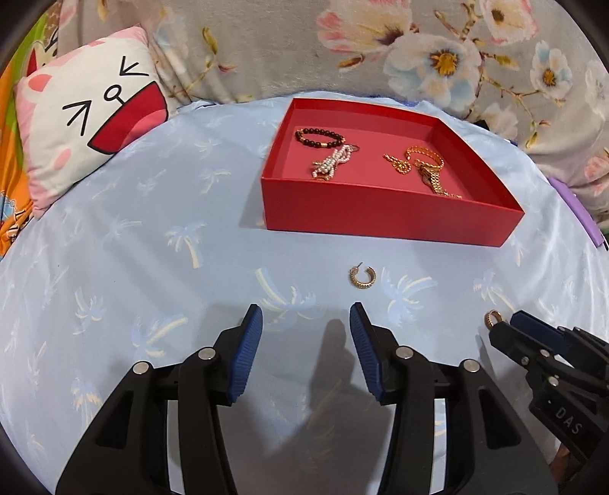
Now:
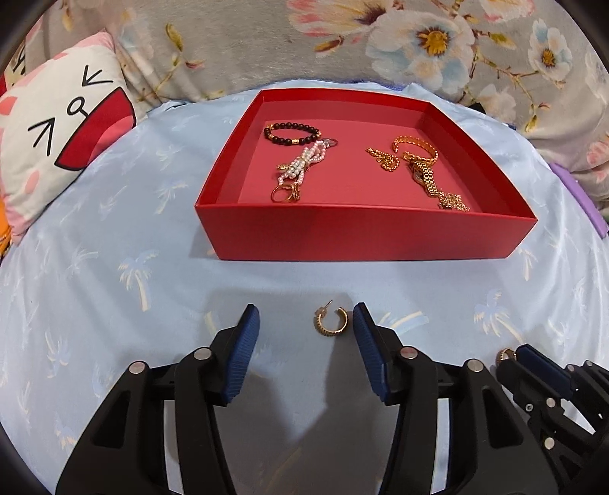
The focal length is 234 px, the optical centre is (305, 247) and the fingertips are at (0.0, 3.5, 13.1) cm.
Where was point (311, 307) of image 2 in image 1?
[345, 267]
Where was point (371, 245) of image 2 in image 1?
[392, 223]
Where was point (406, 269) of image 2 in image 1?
[418, 246]
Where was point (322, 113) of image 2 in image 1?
[346, 123]
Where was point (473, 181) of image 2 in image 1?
[473, 185]
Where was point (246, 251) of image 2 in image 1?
[293, 221]
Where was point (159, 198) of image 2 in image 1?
[203, 182]
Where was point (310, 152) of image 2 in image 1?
[339, 153]
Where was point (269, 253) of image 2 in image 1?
[311, 224]
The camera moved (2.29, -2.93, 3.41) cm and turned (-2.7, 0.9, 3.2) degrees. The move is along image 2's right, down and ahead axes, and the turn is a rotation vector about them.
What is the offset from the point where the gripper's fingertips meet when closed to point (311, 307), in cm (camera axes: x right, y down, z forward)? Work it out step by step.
Match in image 1: (345, 267)
Lens distortion: small
Without the rotation = (345, 267) rotated by (2.7, -0.9, -3.2) degrees = (342, 254)
Parallax in y = 254 - 307 = -53 px
Pixels from centre = 254 - 247 = 7 px
Depth = (focal length * move down - pixels from centre * move ahead) / parallax = (234 * (-2.93) - 7 * 3.41) / (-53) = (-685.62 - 23.87) / (-53) = -709.49 / (-53) = 13.4 cm
Right of the camera = (x - centre x) * depth / focal length = (311 - 305) * 13.4 / 234 = 0.3 cm
Down from the camera = (y - centre y) * depth / focal length = (307 - 247) * 13.4 / 234 = 3.4 cm
Offset = (right, down, depth) - fingertips = (0.3, 3.4, 13.4) - (0.0, 3.5, 13.1) = (0.3, -0.1, 0.3) cm
Between the fingers? yes
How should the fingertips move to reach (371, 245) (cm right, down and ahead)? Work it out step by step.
Match in image 1: (392, 223)
Lens distortion: small
Without the rotation = (392, 223) rotated by (2.7, -0.9, -3.2) degrees = (387, 207)
Parallax in y = 207 - 245 = -38 px
Pixels from centre = 207 - 247 = -40 px
Depth = (focal length * move down - pixels from centre * move ahead) / parallax = (234 * (-2.93) - (-40) * 3.41) / (-38) = (-685.62 - (-136.4)) / (-38) = -549.22 / (-38) = 14.5 cm
Right of the camera = (x - centre x) * depth / focal length = (371 - 305) * 14.5 / 234 = 4.1 cm
Down from the camera = (y - centre y) * depth / focal length = (245 - 247) * 14.5 / 234 = -0.1 cm
Offset = (right, down, depth) - fingertips = (4.1, -0.1, 14.5) - (0.0, 3.5, 13.1) = (4.1, -3.6, 1.4) cm
Between the fingers? no
